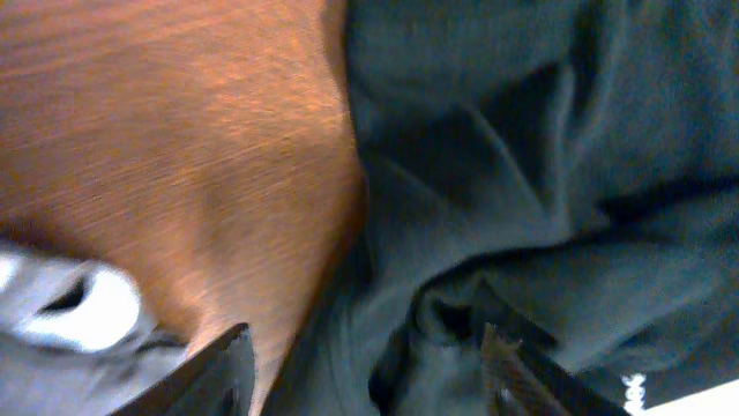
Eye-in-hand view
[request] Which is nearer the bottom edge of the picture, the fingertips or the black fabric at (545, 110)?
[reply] The fingertips are closer to the bottom edge than the black fabric at (545, 110).
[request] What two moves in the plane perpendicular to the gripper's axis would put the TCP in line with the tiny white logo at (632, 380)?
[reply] Go 6.1 inches to the right and 4.6 inches down.
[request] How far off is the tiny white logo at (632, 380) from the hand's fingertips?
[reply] 8.3 inches.
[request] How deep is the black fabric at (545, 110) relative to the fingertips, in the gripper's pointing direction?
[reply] 4.5 inches in the pointing direction.
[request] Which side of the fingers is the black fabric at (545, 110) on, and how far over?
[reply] That's 3.4 inches to the right.
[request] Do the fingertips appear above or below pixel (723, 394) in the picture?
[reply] The fingertips appear above pixel (723, 394) in the picture.
